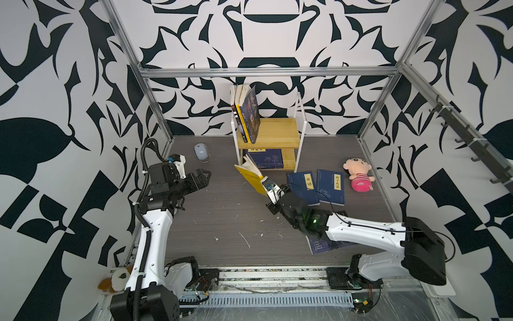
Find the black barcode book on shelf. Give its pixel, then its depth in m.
(233, 88), 0.847 m
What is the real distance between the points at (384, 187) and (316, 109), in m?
0.553
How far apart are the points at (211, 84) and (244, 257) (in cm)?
81.8
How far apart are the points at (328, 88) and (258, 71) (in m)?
0.374
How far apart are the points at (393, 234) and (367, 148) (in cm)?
90.2
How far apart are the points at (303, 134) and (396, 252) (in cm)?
51.5
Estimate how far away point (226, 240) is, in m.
0.852
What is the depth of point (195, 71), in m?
0.965
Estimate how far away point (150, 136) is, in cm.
108.1
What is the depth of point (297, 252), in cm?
82.3
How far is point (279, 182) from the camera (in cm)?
103.0
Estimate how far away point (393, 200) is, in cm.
101.1
